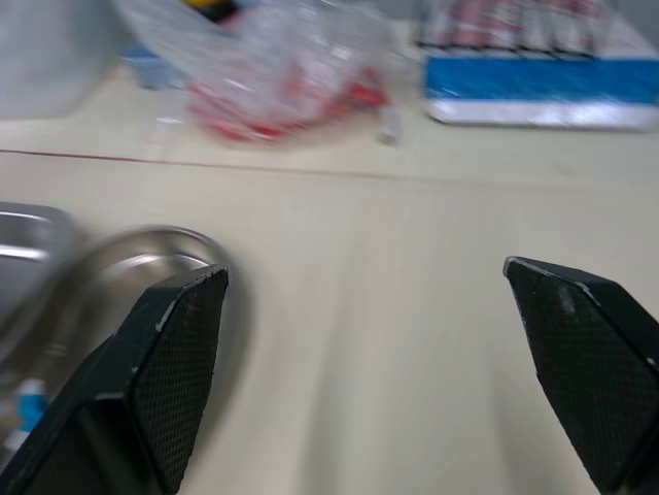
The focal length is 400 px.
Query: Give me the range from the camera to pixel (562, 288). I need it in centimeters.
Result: 7.8 cm
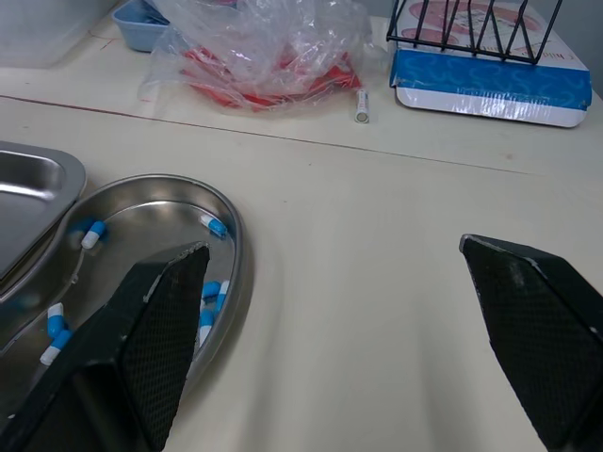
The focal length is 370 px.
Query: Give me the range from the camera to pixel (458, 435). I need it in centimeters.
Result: 16.6 cm
